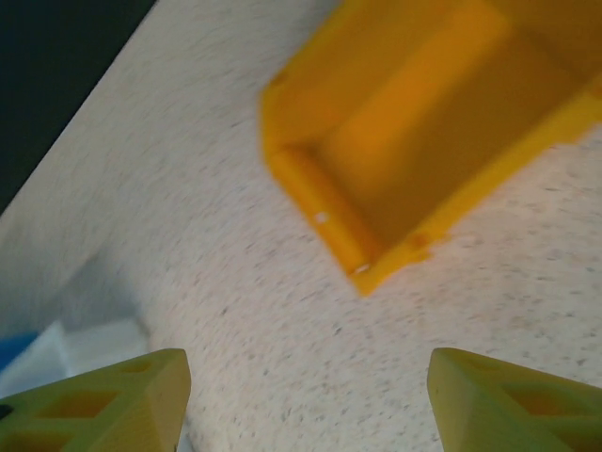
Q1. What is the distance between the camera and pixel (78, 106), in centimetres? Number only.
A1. 40.7

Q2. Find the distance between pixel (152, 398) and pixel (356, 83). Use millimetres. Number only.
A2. 214

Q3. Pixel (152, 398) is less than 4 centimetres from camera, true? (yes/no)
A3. No.

